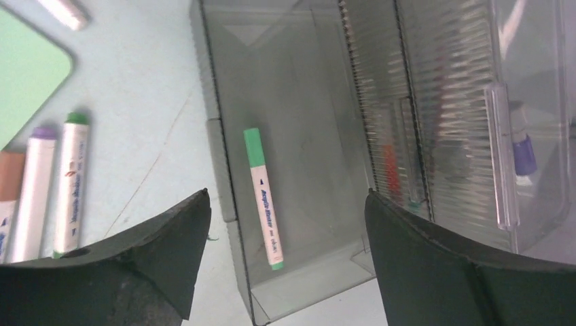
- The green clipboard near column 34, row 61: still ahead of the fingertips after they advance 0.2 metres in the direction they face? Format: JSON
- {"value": false}
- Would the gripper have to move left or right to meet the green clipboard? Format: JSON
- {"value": "left"}
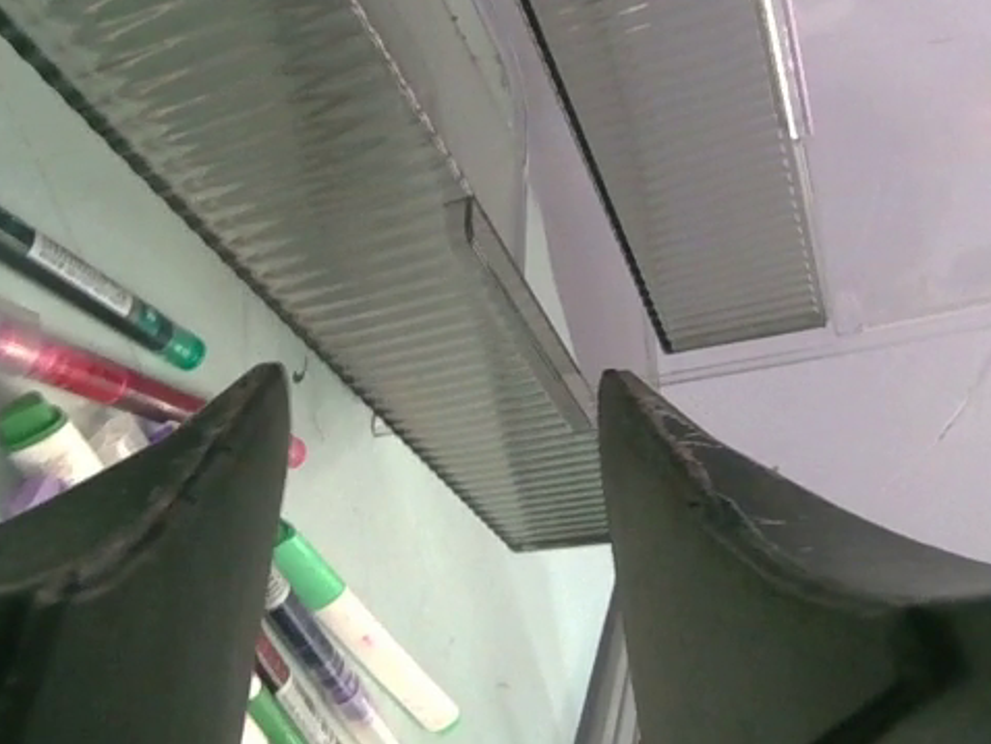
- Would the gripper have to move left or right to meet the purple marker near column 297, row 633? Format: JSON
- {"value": "left"}
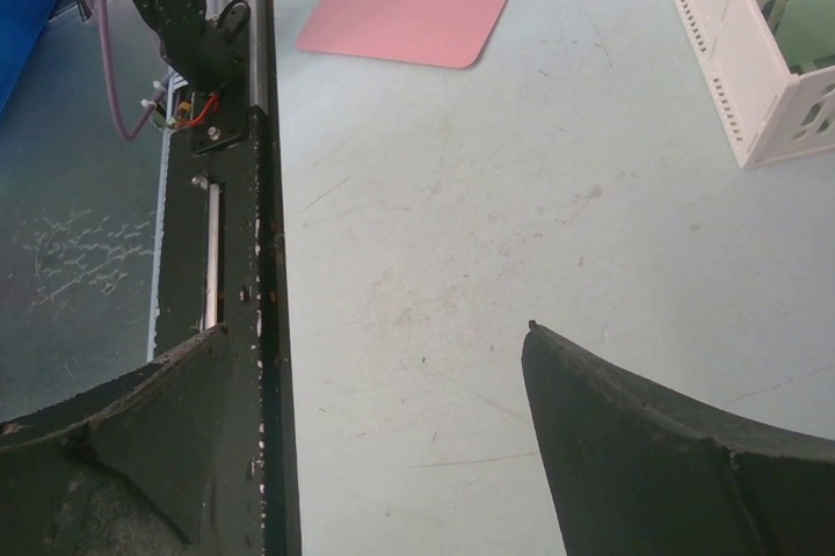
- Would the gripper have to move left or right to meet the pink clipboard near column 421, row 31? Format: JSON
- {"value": "right"}
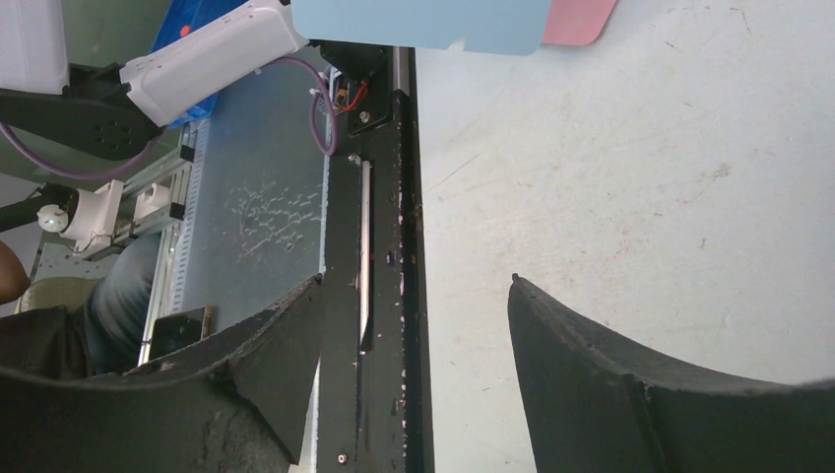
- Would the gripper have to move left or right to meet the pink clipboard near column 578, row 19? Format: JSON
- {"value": "right"}
